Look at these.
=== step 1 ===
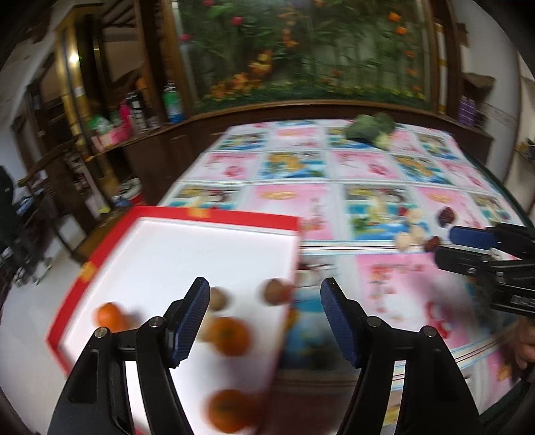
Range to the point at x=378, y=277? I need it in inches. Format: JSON {"answer_in": 7.3}
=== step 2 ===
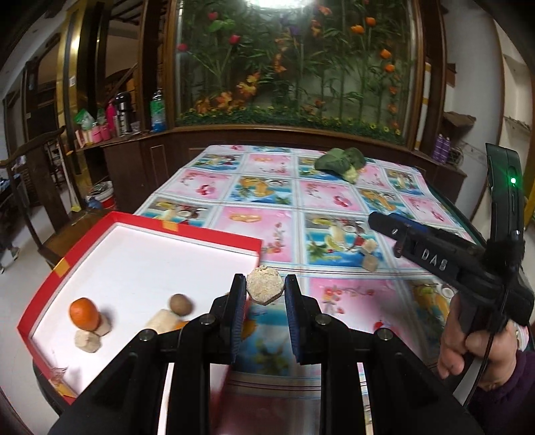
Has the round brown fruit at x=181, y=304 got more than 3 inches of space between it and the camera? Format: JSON {"answer": true}
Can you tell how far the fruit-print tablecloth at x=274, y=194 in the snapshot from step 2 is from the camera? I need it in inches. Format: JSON {"answer_in": 16.3}
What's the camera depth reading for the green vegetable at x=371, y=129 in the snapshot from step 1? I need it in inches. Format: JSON {"answer_in": 15.9}
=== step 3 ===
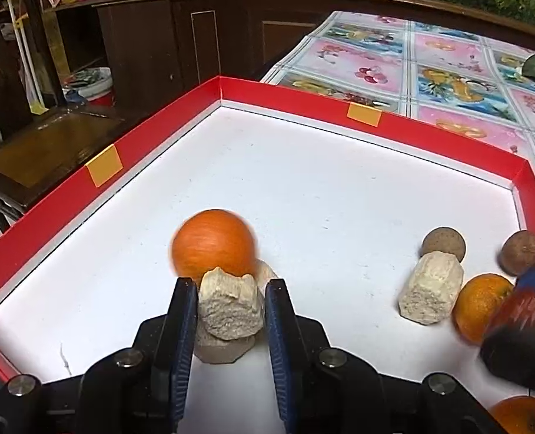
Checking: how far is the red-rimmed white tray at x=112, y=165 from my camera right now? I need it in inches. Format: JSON {"answer_in": 8.0}
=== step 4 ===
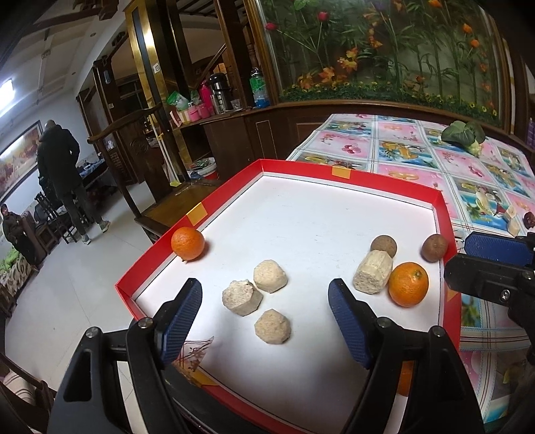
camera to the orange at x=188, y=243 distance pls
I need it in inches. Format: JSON {"answer_in": 7.2}
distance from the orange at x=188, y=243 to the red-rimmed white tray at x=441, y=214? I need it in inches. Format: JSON {"answer_in": 10.3}
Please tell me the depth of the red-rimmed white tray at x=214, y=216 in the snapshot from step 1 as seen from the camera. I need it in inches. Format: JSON {"answer_in": 10.1}
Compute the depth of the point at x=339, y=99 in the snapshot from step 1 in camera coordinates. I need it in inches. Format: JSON {"answer_in": 42.0}
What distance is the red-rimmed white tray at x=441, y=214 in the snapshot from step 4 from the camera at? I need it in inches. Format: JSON {"answer_in": 6.3}
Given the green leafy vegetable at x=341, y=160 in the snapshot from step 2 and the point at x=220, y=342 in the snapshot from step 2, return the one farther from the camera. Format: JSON {"answer": "green leafy vegetable at x=341, y=160 in the snapshot from step 2"}
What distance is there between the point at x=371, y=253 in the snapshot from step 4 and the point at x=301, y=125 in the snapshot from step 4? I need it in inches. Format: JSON {"answer_in": 54.0}
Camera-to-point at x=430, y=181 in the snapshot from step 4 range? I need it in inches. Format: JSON {"answer_in": 9.5}
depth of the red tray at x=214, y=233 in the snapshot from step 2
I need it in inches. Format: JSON {"answer_in": 10.2}
